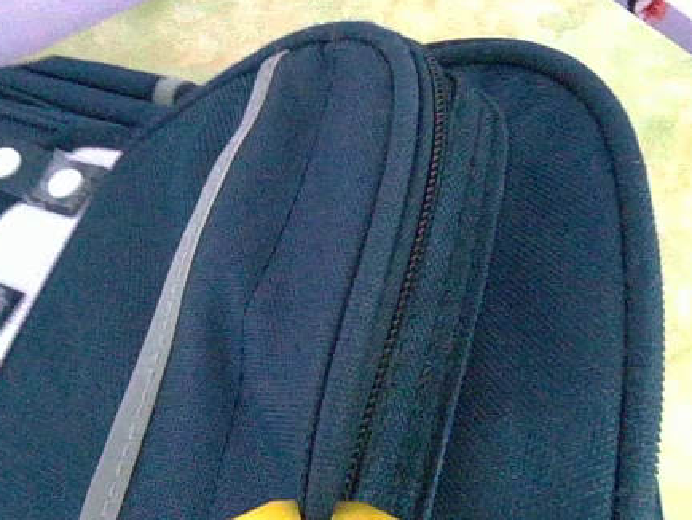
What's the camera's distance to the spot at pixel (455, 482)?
about 10.5 centimeters
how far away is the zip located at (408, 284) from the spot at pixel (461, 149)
about 3.3 centimeters
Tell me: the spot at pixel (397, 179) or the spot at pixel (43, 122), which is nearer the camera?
the spot at pixel (397, 179)
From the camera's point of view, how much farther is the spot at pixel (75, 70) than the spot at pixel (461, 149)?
about 20.6 centimeters
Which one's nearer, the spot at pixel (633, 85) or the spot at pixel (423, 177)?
the spot at pixel (423, 177)
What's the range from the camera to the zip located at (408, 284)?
about 10.6 centimeters
